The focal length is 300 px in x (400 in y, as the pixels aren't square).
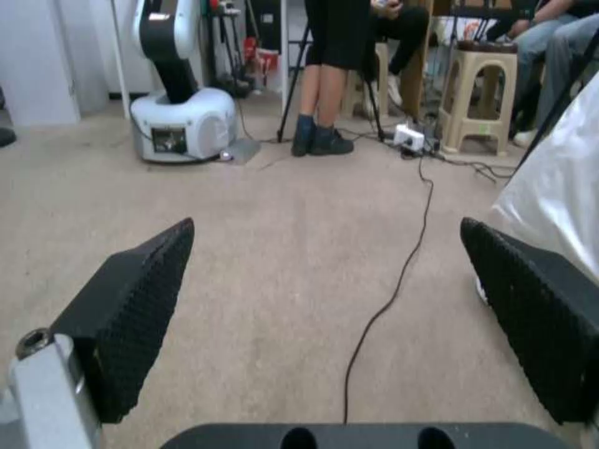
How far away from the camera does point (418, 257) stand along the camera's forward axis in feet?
3.355

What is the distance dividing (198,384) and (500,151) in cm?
190.7

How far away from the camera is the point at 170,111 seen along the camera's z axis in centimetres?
154.6

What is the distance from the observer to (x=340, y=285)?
3.015ft

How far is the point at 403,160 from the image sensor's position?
1.696 metres

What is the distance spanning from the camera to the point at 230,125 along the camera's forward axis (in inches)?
67.76

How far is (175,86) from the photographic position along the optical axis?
1.609m

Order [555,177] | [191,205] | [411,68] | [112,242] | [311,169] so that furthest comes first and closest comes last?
1. [411,68]
2. [311,169]
3. [191,205]
4. [112,242]
5. [555,177]

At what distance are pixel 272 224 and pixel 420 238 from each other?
1.797 feet

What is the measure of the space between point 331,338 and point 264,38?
3.336 m

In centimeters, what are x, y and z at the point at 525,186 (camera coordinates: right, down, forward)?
(49.1, -6.4, 66.7)

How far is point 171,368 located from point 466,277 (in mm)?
855

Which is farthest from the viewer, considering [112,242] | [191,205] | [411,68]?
[411,68]

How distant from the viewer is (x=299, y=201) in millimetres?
1325

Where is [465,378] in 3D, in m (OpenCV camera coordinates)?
(0.364, 0.257, 0.677)

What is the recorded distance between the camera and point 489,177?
5.008 feet

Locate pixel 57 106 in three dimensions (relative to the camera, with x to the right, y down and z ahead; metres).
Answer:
(-1.760, -0.641, 2.168)

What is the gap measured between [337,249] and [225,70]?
7.505ft

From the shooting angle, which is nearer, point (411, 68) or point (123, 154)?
point (123, 154)

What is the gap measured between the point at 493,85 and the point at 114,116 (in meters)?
2.726

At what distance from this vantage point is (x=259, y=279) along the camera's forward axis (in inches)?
36.94

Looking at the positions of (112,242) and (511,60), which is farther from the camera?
(511,60)
